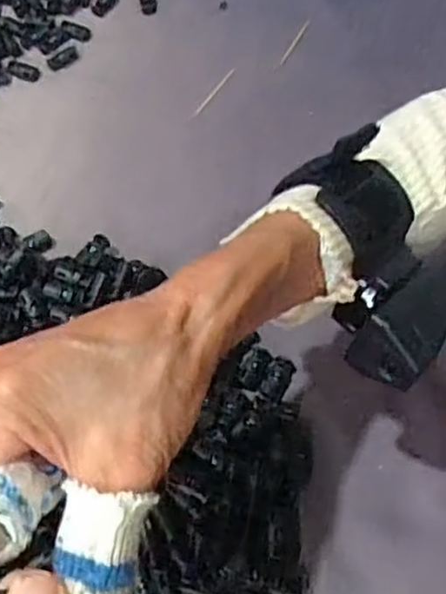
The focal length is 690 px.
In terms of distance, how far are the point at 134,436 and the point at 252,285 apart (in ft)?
0.237

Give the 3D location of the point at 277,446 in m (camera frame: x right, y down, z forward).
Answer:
(0.031, 0.087, 0.412)

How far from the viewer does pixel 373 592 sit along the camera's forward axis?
38.6cm

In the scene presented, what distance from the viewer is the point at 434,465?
16.42 inches

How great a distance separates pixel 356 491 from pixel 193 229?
0.705 ft

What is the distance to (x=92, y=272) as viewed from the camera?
0.450 meters

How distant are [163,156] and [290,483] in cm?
27.1

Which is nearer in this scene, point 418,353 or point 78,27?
point 418,353

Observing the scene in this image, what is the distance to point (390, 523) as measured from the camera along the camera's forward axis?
1.319 feet

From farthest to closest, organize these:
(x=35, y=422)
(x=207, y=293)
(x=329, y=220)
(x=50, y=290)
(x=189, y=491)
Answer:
(x=50, y=290) → (x=189, y=491) → (x=329, y=220) → (x=207, y=293) → (x=35, y=422)

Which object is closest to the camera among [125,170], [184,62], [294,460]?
[294,460]

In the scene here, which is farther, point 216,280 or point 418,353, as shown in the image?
point 418,353

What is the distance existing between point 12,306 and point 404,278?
0.255 metres

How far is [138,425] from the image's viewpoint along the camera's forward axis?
0.211 metres

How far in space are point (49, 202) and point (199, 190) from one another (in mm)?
116

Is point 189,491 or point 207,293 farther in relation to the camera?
point 189,491

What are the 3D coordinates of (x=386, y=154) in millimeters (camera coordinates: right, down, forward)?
(71, -63, 304)

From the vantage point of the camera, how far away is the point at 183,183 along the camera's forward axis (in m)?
0.533

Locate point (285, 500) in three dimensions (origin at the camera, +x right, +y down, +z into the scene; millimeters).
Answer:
(34, 112, 392)

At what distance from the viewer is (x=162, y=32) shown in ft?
1.944

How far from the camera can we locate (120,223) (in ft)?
1.641

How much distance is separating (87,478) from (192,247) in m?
0.306

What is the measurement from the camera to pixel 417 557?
39.4 centimetres
